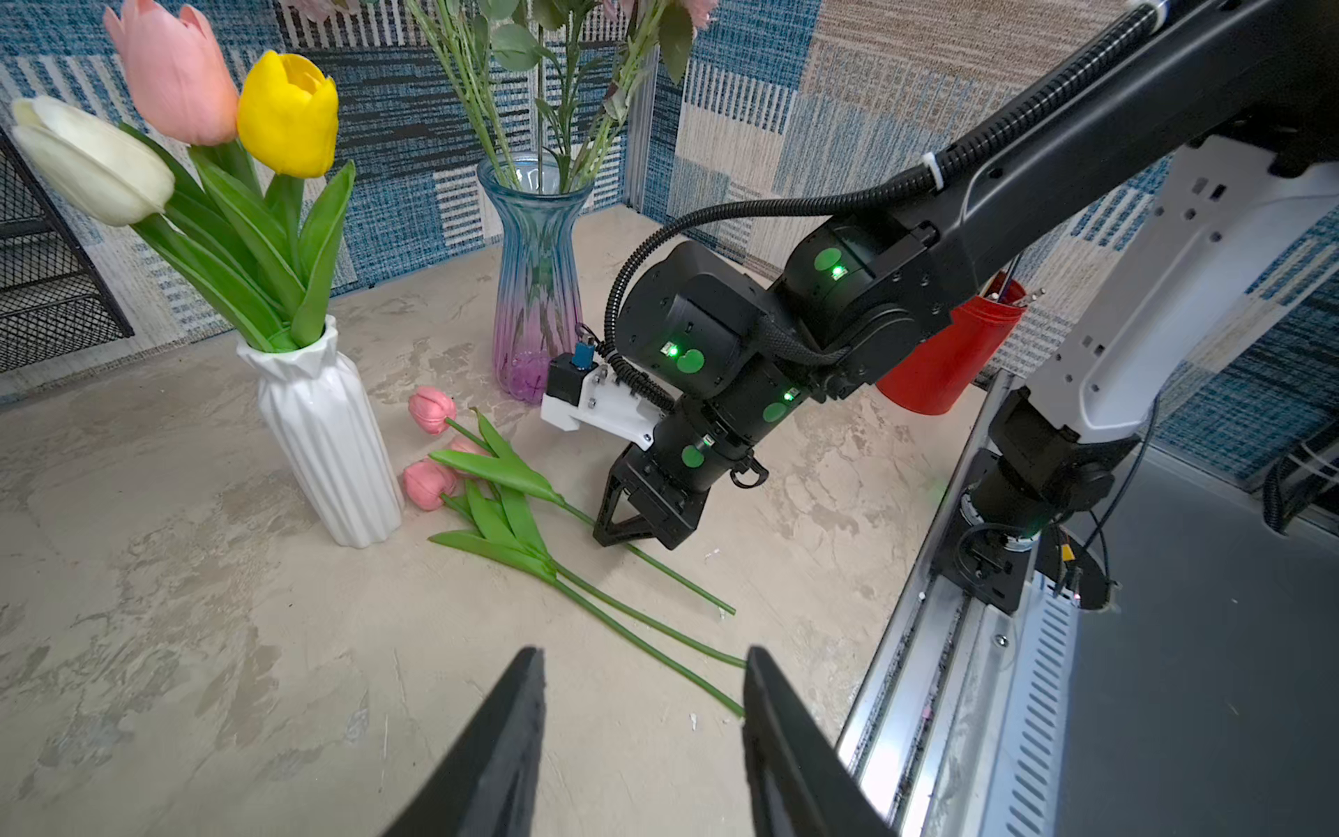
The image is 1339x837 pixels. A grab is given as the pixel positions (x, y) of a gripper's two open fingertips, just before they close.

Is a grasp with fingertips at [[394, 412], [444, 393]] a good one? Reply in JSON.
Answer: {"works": false, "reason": "misses"}

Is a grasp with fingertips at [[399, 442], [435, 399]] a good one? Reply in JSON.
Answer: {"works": true}

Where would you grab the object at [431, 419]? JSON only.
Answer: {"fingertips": [[409, 435], [460, 412]]}

